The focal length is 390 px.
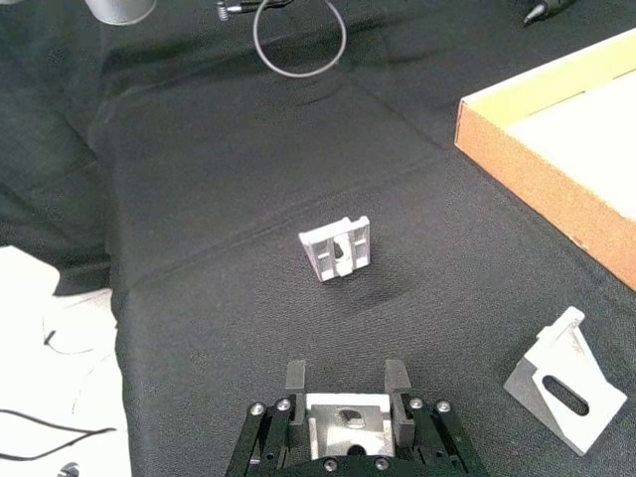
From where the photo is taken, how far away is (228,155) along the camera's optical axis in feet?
1.098

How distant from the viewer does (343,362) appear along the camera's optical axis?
20.9cm

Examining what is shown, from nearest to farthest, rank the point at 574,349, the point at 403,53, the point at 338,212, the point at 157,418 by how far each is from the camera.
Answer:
the point at 574,349 < the point at 157,418 < the point at 338,212 < the point at 403,53

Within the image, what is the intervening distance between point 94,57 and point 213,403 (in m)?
0.877

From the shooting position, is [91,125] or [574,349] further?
[91,125]

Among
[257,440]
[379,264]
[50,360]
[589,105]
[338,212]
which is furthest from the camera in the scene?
[50,360]

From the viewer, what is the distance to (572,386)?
0.182 meters

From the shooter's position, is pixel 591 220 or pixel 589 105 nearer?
pixel 591 220

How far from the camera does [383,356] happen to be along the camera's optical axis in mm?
208

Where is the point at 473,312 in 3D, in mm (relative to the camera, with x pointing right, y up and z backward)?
(87, -41, -217)

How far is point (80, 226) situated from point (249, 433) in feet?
3.818

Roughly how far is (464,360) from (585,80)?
0.887 feet

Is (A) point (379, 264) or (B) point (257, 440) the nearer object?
(B) point (257, 440)

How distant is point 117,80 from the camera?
0.447m

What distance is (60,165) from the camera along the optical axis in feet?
3.100

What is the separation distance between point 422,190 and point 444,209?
2.3 cm

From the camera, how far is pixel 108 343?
43.33 inches

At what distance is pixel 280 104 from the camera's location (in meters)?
0.375

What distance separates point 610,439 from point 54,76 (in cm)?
102.6

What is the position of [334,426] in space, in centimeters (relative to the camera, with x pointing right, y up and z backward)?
(0.7, -7.1, -14.8)

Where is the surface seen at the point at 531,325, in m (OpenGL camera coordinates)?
(0.115, -0.046, -0.208)

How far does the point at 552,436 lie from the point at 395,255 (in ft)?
0.398

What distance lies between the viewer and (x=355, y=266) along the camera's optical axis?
24.0 centimetres
